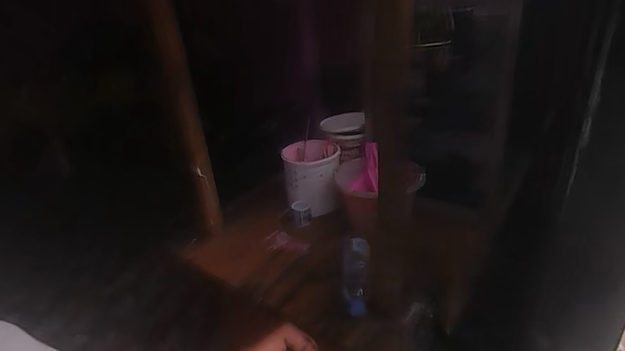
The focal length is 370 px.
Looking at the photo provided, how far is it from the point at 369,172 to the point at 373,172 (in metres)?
0.04

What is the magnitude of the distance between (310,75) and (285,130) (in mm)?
413

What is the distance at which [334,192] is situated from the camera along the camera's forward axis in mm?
1092

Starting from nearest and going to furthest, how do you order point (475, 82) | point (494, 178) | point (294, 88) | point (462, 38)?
point (462, 38) < point (475, 82) < point (494, 178) < point (294, 88)

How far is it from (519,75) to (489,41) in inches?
5.85

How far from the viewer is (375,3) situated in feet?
2.53

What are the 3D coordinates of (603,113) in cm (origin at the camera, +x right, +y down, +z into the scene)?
(74.7, -15.9, 96.0)

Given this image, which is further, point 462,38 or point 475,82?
point 475,82

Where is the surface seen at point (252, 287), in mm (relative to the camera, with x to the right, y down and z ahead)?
(-141, 261, 870)

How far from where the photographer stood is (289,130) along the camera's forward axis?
1817mm

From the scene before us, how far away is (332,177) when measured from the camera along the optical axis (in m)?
1.08

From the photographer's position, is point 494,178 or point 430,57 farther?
point 494,178

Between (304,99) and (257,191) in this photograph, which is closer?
(257,191)

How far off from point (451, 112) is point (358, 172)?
0.40m

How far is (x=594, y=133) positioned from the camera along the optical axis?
101.7 centimetres

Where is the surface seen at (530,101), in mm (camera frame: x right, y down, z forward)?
(631, -214, 1080)

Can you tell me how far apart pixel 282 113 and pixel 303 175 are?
0.73 meters

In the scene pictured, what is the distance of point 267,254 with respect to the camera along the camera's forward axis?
102.7 centimetres

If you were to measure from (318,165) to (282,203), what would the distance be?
31.6cm

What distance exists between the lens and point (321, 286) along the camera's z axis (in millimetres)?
868

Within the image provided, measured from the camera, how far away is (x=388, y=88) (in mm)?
1246

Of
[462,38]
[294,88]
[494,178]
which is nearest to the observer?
[462,38]

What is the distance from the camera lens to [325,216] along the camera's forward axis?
44.56 inches
